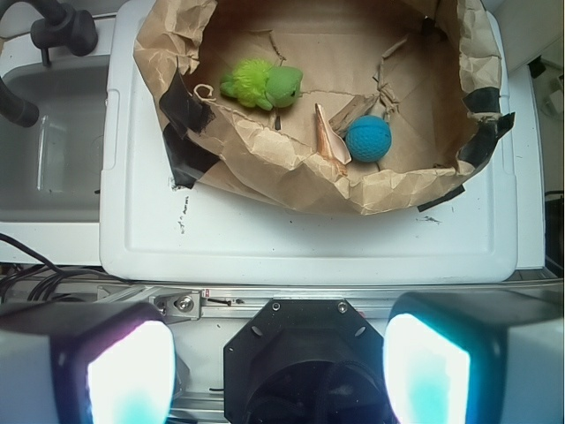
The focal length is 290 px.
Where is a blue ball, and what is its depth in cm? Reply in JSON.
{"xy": [368, 138], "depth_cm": 24.8}
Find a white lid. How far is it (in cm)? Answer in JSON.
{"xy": [309, 243], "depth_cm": 28.1}
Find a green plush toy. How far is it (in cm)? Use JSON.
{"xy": [262, 84], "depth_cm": 25.3}
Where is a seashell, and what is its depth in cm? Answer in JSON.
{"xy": [331, 136], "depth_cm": 27.0}
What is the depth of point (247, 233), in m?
0.283
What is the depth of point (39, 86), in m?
0.311
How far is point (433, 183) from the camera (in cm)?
18.1
